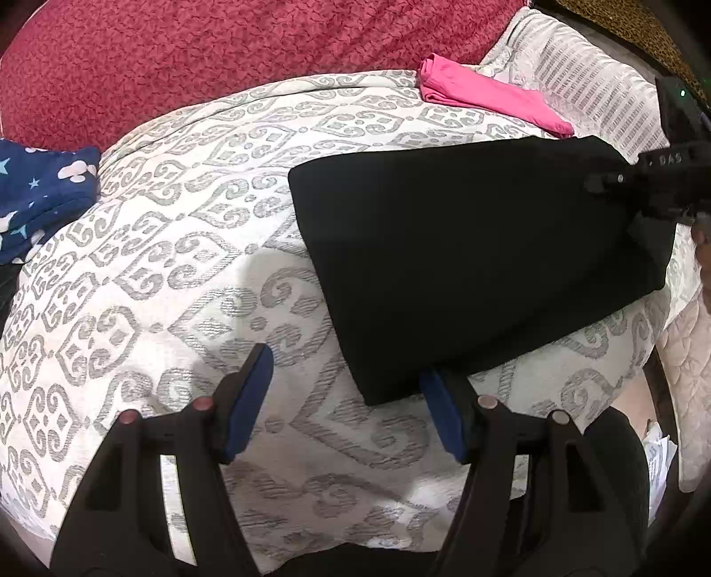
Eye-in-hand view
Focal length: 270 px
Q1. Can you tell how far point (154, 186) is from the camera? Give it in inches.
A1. 9.7

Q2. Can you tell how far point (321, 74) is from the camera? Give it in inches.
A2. 13.6

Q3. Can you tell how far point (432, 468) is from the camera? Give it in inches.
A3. 3.4

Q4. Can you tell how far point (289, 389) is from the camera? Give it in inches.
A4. 4.7

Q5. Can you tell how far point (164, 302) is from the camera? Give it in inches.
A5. 6.0

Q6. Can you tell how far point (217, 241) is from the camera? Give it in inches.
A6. 7.4

